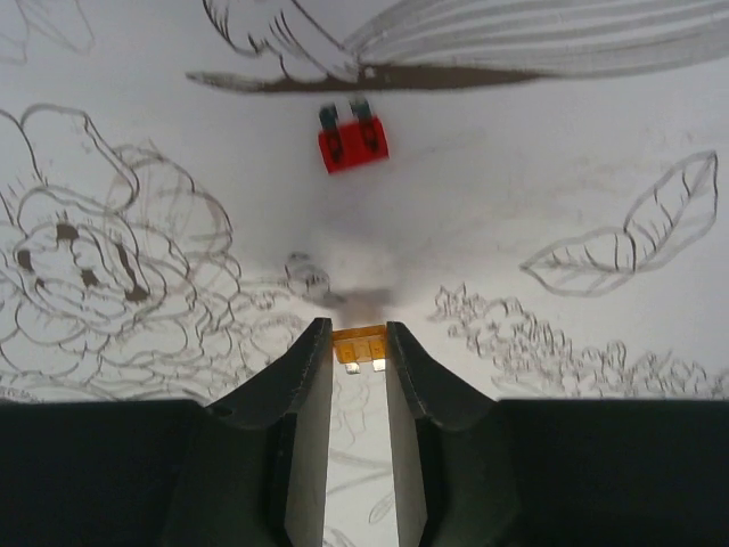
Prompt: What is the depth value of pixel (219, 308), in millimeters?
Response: 158

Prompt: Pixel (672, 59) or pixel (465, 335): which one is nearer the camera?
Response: pixel (672, 59)

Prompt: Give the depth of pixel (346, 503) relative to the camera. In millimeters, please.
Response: 221

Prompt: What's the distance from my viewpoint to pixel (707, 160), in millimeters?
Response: 137

